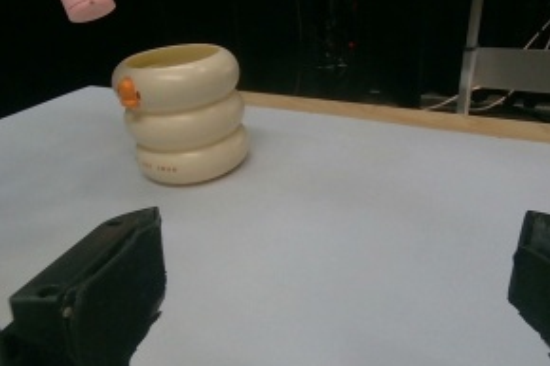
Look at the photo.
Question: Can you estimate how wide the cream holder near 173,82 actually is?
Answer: 97 mm

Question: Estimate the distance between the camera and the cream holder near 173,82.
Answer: 302 mm

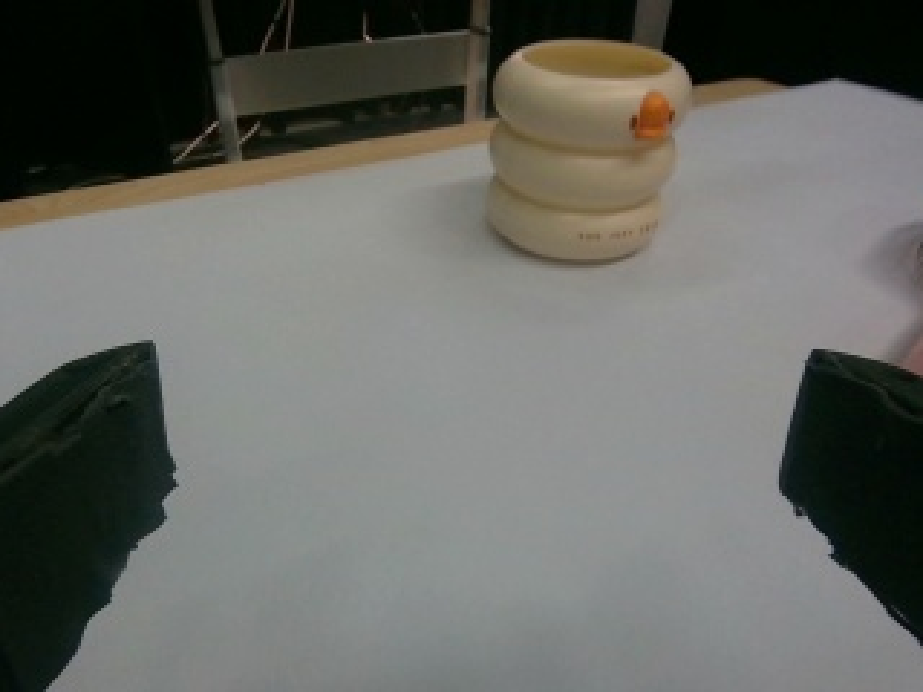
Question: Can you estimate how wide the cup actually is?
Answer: 97 mm

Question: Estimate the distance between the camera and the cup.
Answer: 298 mm

